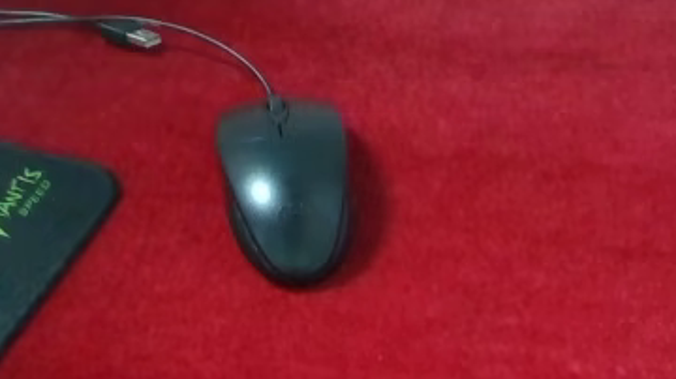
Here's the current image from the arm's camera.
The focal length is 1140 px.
width of the mouse in scene (inches) = 2.0
the mouse depth estimate (inches) = 19.1
